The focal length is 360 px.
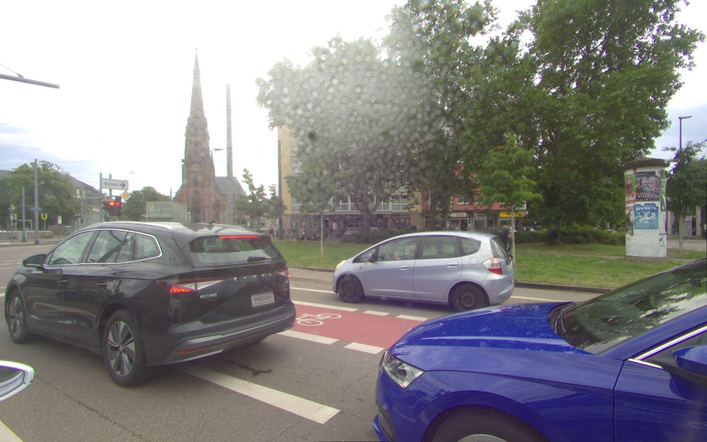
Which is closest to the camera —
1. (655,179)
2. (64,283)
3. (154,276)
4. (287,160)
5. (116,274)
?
(154,276)

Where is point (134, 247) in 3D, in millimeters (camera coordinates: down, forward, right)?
(204, 3887, -2354)

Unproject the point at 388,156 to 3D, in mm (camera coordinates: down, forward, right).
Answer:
(-4920, 25915, 2451)

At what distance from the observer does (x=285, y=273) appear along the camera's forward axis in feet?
14.5

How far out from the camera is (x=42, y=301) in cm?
451

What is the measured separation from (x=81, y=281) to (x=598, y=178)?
2838cm

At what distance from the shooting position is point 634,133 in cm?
1876

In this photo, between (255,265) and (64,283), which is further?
(64,283)

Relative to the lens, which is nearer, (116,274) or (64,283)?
(116,274)

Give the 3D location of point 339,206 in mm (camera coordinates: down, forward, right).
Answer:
(-2826, 49755, -2024)

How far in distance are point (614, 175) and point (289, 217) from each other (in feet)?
124

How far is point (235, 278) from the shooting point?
367 centimetres

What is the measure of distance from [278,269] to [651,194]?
16.9m

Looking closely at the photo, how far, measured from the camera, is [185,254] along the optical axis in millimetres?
3530

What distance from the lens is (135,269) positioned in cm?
358

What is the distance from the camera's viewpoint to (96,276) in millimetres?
3846

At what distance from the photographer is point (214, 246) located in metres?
3.80

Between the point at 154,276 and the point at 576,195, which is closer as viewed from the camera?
the point at 154,276

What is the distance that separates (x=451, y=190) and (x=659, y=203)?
19.5m

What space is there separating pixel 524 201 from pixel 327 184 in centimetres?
913

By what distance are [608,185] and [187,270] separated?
26791 mm

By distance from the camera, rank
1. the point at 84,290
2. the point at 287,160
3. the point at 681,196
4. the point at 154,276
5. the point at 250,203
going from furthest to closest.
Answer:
the point at 287,160, the point at 250,203, the point at 681,196, the point at 84,290, the point at 154,276

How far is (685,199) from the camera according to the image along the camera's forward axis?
63.9ft
